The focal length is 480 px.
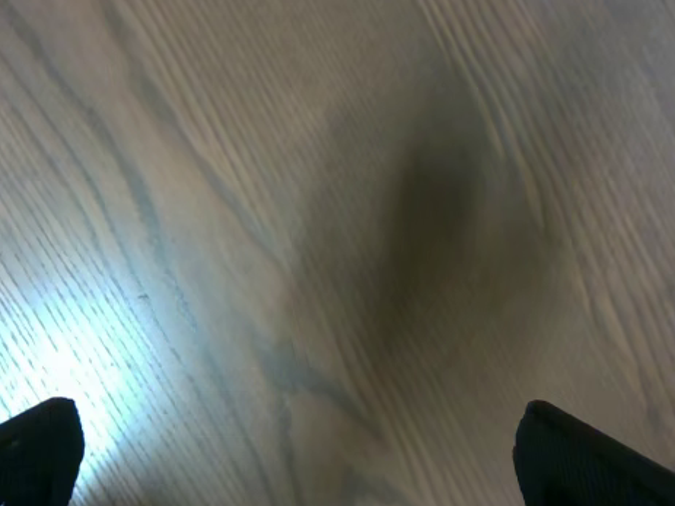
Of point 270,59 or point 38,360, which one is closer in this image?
point 38,360

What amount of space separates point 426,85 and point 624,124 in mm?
164

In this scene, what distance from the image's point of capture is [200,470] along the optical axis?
0.968 feet

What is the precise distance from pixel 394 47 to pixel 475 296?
187mm

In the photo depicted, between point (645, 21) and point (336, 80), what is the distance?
0.259 m

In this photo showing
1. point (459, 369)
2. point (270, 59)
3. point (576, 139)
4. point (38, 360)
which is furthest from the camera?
point (576, 139)

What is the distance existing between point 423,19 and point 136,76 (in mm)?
206

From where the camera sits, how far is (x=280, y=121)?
0.318 meters

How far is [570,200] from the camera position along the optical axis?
1.215ft

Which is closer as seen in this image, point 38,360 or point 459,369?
point 38,360

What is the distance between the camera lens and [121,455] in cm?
28.4

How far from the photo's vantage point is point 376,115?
336 millimetres

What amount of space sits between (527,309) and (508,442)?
9.6cm

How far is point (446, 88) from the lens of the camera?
1.147 ft

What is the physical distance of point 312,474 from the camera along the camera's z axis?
313 millimetres

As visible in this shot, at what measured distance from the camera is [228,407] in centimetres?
30.1

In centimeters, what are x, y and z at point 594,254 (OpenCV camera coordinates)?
(19.2, 0.1, 37.3)

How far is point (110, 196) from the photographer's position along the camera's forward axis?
0.948 feet

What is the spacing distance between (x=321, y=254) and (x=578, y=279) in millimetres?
197

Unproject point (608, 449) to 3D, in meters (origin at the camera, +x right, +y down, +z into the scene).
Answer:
(0.041, 0.030, 0.074)

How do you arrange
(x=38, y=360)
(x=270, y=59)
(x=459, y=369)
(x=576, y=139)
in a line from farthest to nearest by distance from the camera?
(x=576, y=139) → (x=459, y=369) → (x=270, y=59) → (x=38, y=360)

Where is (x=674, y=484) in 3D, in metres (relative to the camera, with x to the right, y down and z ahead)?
(0.044, 0.030, 0.065)

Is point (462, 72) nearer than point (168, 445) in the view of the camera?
No
